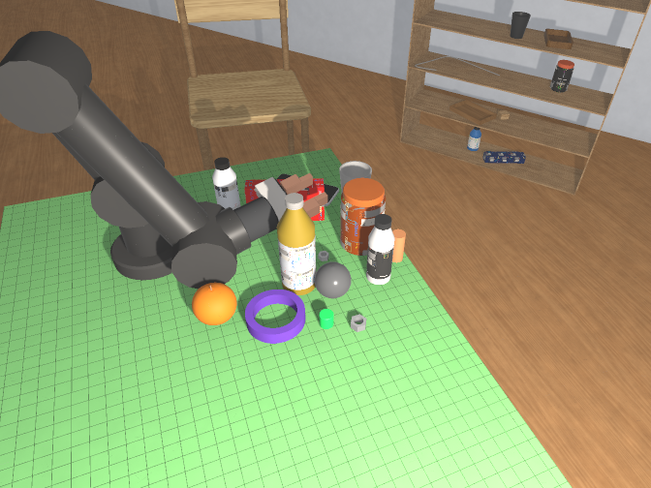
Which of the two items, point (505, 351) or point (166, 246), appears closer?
point (166, 246)

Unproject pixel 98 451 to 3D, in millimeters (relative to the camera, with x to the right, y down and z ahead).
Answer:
(-312, 287, 715)

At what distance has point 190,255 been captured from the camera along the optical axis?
2.767ft

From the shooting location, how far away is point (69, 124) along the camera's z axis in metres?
0.755

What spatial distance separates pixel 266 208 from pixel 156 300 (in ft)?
0.849

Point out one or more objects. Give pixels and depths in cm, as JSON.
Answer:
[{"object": "ball", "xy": [332, 280], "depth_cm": 87.8}, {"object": "bottle", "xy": [380, 251], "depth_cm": 89.0}, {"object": "jar", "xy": [359, 213], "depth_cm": 93.1}]

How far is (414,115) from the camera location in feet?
8.647

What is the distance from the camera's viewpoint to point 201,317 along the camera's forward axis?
84.3 cm

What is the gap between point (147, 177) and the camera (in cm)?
81.2

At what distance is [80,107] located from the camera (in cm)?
75.7

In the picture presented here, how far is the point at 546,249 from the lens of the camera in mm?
1963

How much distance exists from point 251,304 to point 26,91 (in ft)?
1.481

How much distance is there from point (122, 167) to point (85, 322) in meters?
0.286

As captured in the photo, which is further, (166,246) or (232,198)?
(232,198)

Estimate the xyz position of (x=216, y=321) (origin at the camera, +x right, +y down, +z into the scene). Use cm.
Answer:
(-18.0, 13.0, 84.8)

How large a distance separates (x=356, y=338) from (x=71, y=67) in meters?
0.596

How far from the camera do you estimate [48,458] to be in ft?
2.330

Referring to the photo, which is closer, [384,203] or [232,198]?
[384,203]
